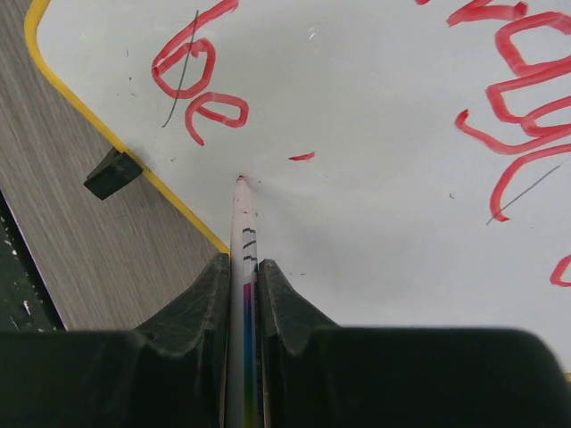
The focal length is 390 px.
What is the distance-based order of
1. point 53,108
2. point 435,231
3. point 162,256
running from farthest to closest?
point 162,256 → point 53,108 → point 435,231

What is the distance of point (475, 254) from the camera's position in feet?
0.569

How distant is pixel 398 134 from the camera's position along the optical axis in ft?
0.492

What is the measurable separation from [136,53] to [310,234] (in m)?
0.116

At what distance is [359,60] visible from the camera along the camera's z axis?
13.7 cm

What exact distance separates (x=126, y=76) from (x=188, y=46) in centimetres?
3.6

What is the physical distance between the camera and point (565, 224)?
15.3 centimetres

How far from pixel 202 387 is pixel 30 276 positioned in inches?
8.30

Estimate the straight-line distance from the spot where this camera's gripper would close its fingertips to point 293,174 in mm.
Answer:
51

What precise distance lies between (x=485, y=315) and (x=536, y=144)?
92 mm

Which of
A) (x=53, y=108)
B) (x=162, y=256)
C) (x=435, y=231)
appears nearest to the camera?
(x=435, y=231)

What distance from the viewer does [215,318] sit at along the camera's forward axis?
0.087 meters

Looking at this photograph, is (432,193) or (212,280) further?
(432,193)

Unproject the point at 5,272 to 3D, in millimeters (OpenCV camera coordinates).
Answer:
(-168, 35, 215)

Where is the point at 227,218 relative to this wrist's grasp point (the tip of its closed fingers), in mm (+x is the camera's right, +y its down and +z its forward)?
(-16, -17, 59)

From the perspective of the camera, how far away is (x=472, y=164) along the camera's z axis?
0.490ft

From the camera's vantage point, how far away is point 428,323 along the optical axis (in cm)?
20.7

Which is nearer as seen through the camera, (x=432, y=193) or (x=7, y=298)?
(x=432, y=193)

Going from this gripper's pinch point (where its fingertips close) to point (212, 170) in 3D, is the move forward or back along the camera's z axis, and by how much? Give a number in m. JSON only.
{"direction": "forward", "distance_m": 0.041}

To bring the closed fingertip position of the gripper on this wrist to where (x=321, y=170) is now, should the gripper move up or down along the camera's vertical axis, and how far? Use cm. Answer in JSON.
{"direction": "up", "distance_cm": 3.9}

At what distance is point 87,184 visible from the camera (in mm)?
188

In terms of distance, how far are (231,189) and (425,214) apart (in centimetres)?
9.1

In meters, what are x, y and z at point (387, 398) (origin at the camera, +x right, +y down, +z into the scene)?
(0.008, 0.015, 0.031)

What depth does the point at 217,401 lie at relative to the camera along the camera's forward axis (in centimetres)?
8.6

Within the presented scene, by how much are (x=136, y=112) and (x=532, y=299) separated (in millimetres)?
199

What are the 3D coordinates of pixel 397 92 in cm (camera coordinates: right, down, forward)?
(3.9, -4.3, 14.0)
